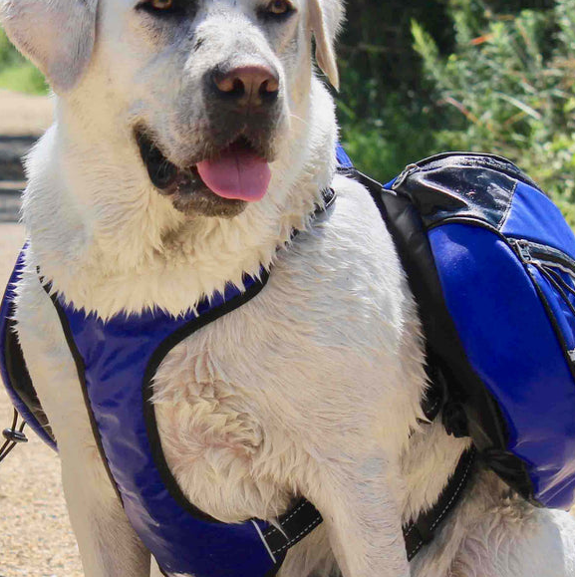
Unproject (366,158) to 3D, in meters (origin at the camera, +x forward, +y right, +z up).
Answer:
(11.09, 0.68, 1.11)

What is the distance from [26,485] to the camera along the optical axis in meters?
4.97

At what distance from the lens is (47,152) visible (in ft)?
9.12

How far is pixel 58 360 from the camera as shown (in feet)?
8.62

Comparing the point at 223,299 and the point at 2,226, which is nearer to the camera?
the point at 223,299

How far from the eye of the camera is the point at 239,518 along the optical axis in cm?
259

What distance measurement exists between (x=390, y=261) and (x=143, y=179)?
541 mm

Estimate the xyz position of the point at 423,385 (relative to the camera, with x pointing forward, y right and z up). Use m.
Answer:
(2.66, 0.28, -0.20)

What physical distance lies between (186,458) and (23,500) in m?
2.45

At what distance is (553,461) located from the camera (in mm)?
2648

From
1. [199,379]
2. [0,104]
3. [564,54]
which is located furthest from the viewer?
[0,104]

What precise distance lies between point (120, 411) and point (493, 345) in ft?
2.51

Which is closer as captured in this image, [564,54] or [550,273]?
[550,273]

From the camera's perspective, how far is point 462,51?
1022cm

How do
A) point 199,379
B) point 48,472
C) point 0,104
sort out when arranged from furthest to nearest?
1. point 0,104
2. point 48,472
3. point 199,379

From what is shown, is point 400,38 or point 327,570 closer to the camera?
point 327,570

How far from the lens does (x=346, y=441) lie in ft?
8.16

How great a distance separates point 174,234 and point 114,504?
65 cm

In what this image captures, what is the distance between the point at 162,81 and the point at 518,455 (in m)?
1.05

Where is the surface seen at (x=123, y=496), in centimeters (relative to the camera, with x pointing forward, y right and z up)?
(263, -34, -43)

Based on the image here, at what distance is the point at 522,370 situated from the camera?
8.53ft

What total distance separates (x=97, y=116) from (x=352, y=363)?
720 millimetres

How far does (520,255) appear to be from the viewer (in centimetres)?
271
